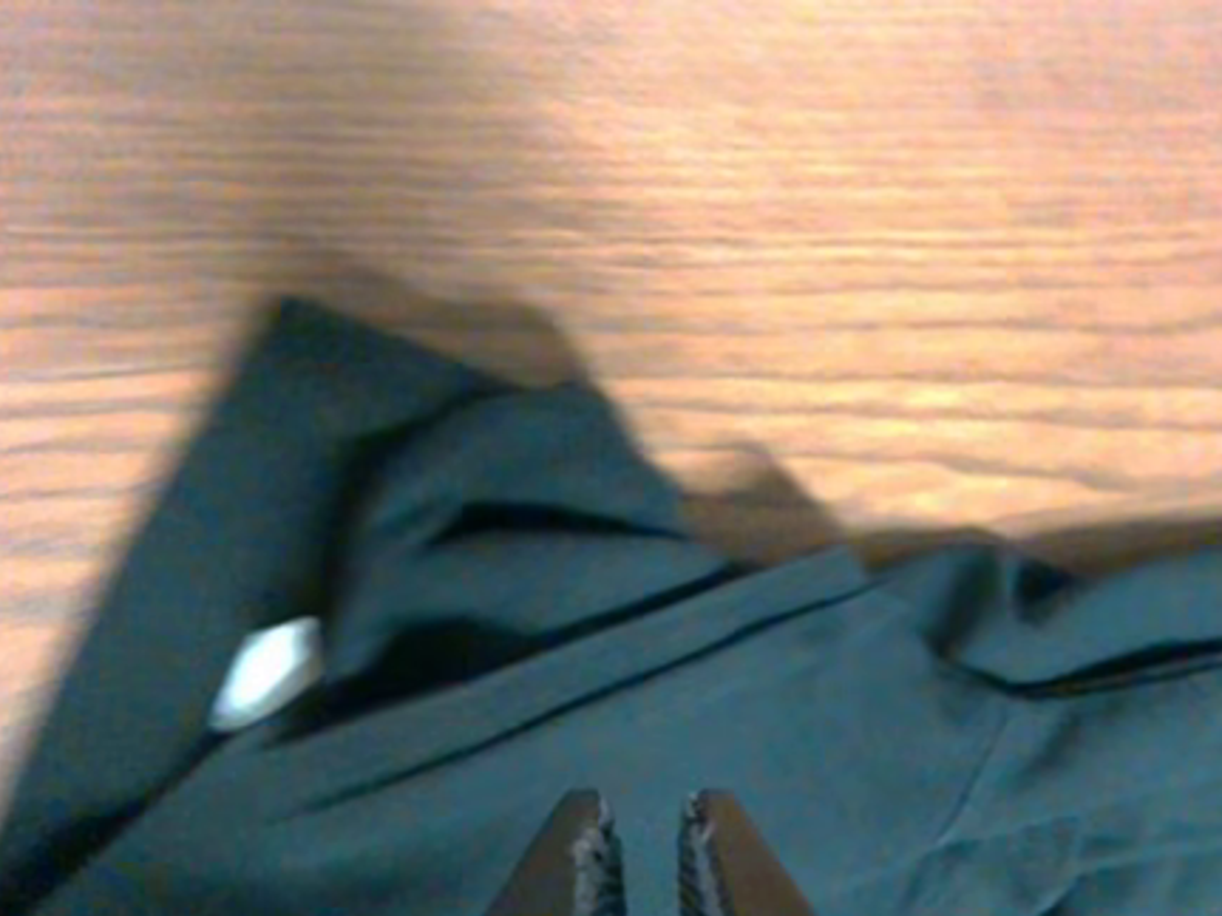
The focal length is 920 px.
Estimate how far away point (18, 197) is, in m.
0.220
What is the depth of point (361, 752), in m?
0.225
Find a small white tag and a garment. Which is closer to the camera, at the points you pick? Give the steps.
Small white tag: at (276, 670), depth: about 22.8 cm
Garment: at (1149, 792), depth: about 29.1 cm
Compare the depths: 22.8 < 29.1
Closer to the camera: small white tag
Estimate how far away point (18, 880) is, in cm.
20.9
